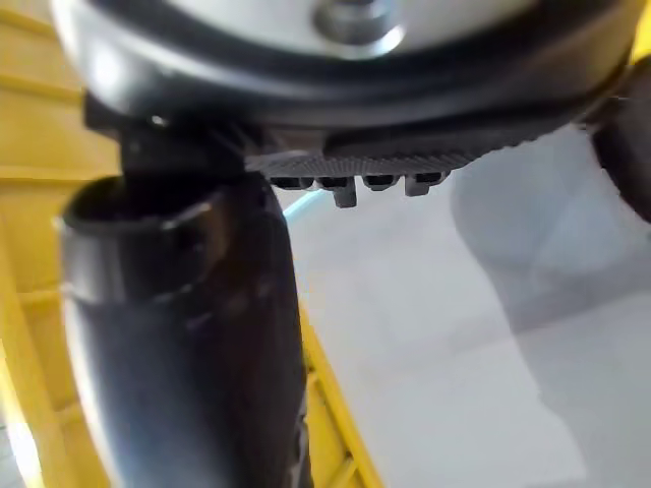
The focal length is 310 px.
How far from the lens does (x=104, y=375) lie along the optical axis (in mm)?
50

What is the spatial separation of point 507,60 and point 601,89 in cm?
3.5

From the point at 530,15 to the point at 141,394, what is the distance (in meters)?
0.093

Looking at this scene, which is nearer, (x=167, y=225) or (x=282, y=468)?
(x=167, y=225)

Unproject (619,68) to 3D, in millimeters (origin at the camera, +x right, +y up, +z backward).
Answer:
(70, 45, -73)

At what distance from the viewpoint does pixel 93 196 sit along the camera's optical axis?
5.1 centimetres

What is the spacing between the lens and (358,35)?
0.173 feet

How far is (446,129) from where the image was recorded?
0.067 meters

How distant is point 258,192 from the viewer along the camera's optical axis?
64mm

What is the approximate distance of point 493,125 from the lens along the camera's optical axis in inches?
2.61

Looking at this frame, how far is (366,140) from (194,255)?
0.143ft

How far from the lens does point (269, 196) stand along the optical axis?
0.220ft

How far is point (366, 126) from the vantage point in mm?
65

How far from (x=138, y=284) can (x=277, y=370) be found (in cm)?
3.2

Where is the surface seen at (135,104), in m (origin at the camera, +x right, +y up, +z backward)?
(-0.039, 0.029, -0.060)

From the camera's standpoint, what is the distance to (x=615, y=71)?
0.236 feet

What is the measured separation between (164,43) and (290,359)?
66 millimetres

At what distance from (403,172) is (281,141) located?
3.6cm

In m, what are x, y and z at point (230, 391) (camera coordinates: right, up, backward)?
(-0.019, -0.026, -0.056)

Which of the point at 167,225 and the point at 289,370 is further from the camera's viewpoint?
the point at 289,370
